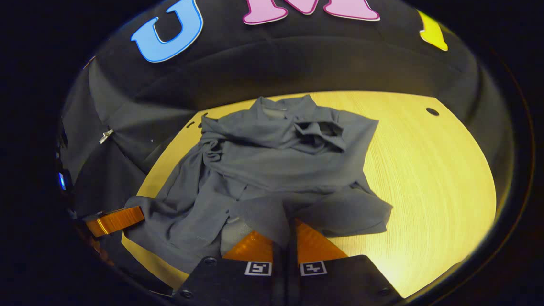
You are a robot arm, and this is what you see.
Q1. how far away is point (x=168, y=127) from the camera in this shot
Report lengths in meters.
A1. 0.664 meters

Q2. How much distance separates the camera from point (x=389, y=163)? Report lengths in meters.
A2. 0.234 meters

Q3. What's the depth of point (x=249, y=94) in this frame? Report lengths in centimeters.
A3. 54.2 centimeters

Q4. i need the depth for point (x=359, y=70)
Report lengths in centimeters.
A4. 35.6 centimeters

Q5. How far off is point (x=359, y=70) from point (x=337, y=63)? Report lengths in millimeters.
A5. 76 millimeters

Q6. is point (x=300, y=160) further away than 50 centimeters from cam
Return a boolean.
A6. false

